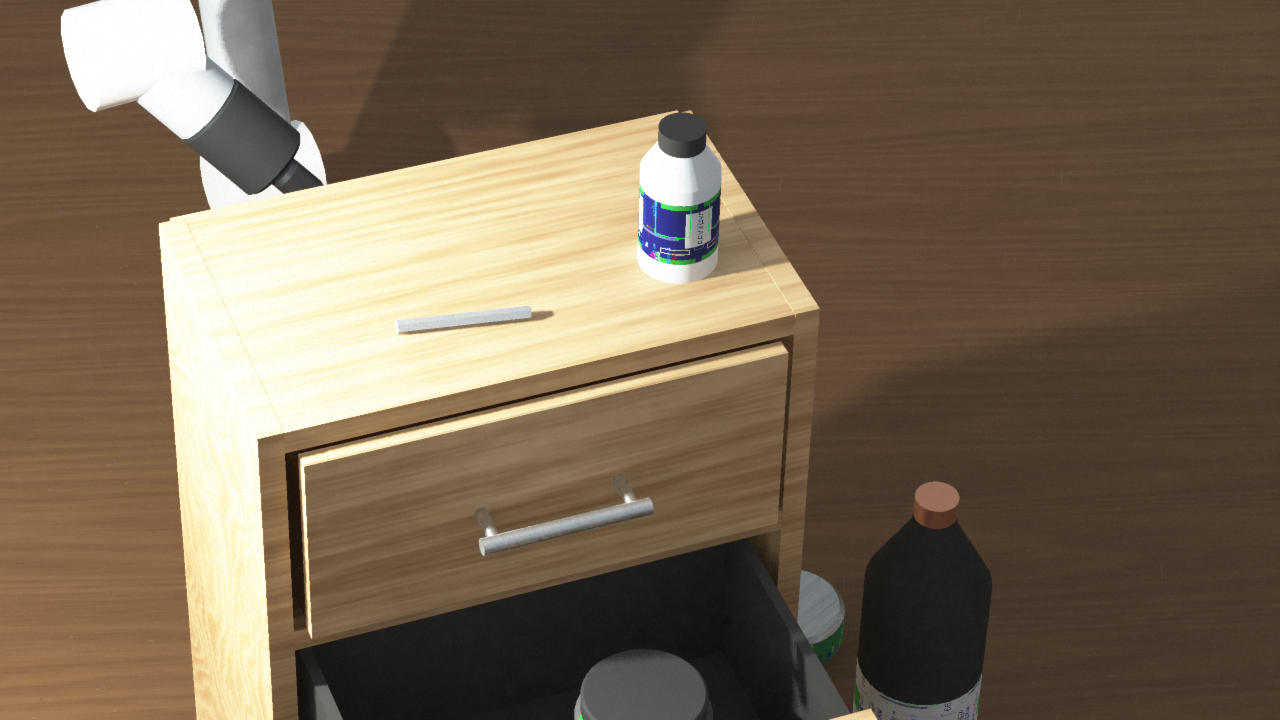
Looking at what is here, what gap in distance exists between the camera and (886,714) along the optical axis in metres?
2.60

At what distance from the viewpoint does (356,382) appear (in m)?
2.28

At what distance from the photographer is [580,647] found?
252.2cm

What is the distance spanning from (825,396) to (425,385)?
0.84 metres

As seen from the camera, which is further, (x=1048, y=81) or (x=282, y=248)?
(x=1048, y=81)

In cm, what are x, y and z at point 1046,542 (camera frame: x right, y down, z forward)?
(32.0, 14.4, 294.2)

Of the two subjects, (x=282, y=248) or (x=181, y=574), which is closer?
(x=282, y=248)

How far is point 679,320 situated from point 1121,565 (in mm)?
716

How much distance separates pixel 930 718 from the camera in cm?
259.8

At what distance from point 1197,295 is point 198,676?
3.265ft

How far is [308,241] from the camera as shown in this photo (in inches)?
93.71

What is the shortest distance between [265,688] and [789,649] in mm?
341

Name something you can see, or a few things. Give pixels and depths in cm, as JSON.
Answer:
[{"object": "bottle", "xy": [924, 618], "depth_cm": 253.7}]

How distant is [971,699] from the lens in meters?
2.61

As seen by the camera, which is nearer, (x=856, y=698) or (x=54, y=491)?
(x=856, y=698)

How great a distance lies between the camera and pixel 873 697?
2606 mm

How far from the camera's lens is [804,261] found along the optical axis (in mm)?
3202

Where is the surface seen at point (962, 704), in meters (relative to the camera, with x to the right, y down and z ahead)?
(0.225, 0.240, 2.603)
